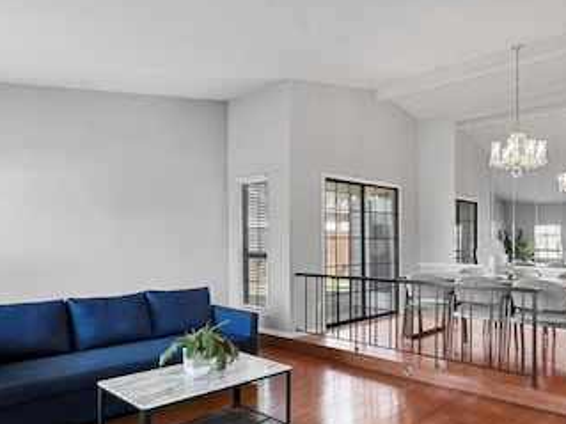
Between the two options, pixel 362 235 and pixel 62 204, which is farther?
pixel 362 235

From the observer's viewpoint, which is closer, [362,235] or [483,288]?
[483,288]

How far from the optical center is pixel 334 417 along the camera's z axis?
352cm

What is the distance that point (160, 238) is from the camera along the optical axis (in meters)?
5.94

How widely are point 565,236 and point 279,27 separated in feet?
15.3

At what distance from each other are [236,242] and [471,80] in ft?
11.5

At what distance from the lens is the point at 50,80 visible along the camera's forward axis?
16.9ft

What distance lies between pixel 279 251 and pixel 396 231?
2179 millimetres

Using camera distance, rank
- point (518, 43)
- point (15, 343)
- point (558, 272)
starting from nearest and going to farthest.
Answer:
1. point (15, 343)
2. point (518, 43)
3. point (558, 272)

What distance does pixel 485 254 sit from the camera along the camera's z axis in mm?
5711

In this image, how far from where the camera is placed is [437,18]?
423 cm

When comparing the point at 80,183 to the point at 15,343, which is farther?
the point at 80,183

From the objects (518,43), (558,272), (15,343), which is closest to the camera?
(15,343)

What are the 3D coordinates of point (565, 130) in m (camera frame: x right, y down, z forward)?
(3.71, -1.05, 6.28)

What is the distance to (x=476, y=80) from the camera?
584cm

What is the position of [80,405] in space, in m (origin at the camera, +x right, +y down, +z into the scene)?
(-1.42, 1.38, 3.43)

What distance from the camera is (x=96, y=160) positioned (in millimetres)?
5529

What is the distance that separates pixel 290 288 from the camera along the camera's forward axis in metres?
5.67

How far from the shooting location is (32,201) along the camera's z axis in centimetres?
514

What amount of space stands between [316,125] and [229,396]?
335 centimetres

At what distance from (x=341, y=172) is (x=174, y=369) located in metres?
3.63

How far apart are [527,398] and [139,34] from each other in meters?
4.31

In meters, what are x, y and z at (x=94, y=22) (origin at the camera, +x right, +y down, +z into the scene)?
(-1.45, -1.46, 3.97)
